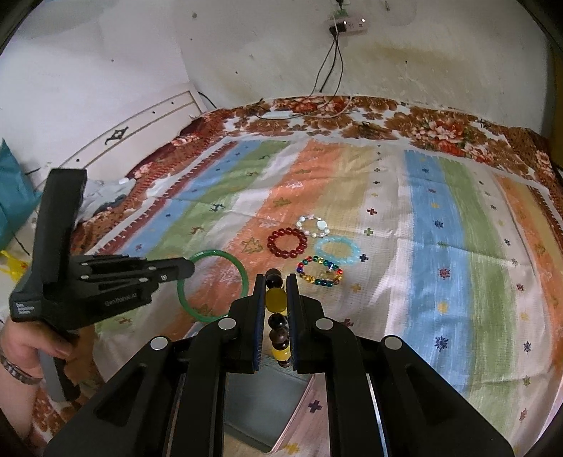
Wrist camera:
Compute the depth difference, the open grey box at <270, 408> minus point <239, 319>.
The open grey box at <270, 408> sits 11 cm further back.

How distant is point <300, 272> from the open grey box at <270, 408>?
It comes to 20 cm.

Please report the distance between the lens and point <151, 172>.
The depth is 75 cm.

From the camera, how far is point <448, 264>?
I'd estimate 28 cm.

Compute the depth of point <300, 272> in camera coordinates.
The camera is 33 cm from point <300, 272>.

Point <348, 103>: more than 40 cm from the lens or not?
Yep

